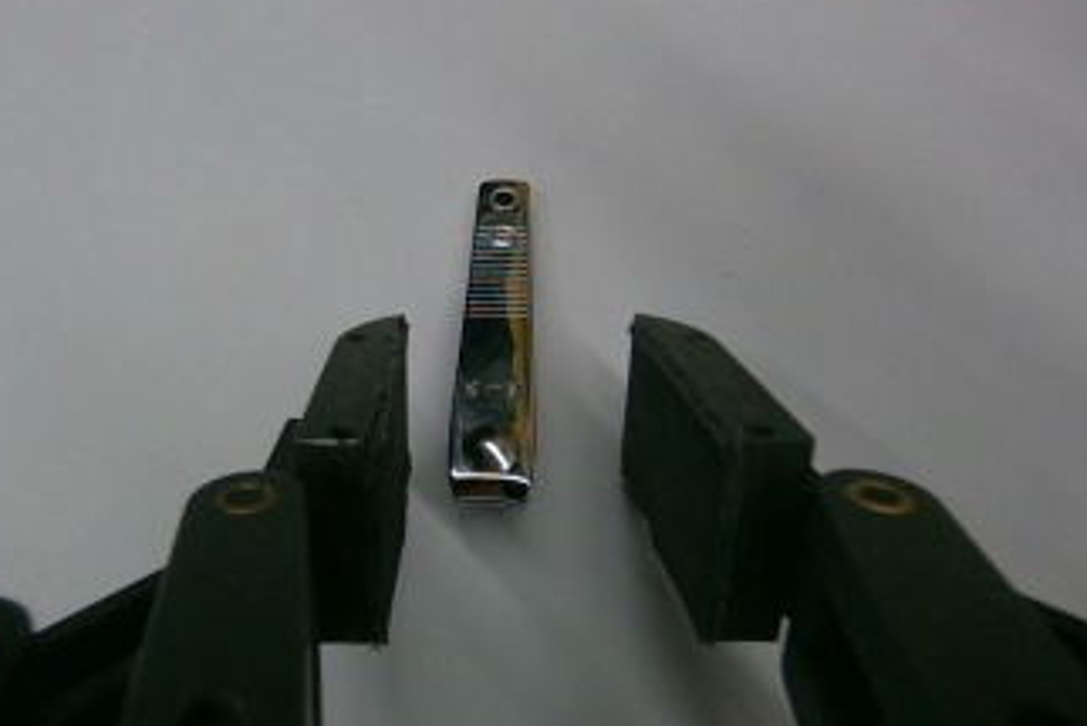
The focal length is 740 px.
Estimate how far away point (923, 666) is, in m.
0.048
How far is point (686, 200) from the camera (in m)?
0.128
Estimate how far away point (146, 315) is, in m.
0.129
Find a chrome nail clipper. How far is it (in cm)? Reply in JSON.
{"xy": [497, 346], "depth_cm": 11.2}
